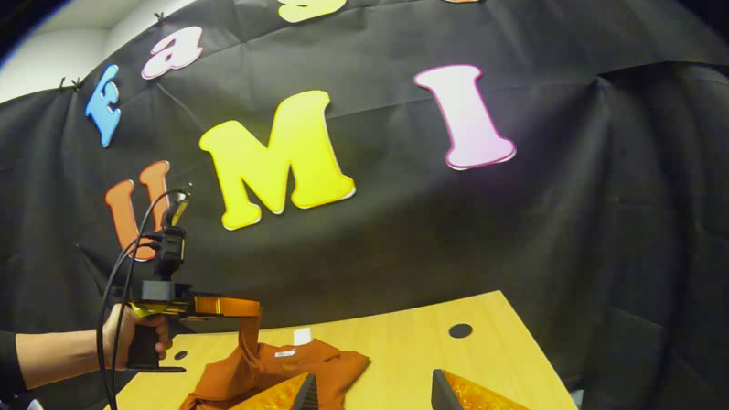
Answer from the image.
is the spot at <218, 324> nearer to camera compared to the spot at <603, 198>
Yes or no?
No.
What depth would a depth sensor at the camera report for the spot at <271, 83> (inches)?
26.8
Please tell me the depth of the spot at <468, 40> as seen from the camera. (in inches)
25.1
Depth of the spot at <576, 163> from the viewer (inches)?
25.2
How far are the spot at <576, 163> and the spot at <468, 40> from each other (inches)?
18.4
